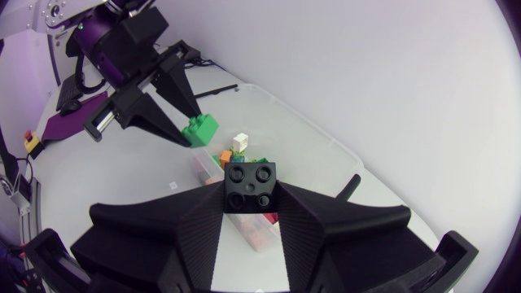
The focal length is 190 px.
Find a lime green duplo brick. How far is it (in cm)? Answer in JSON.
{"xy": [199, 130], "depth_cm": 18.8}
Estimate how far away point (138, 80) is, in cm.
15.4
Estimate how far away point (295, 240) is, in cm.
6.3
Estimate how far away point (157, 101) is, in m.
0.597
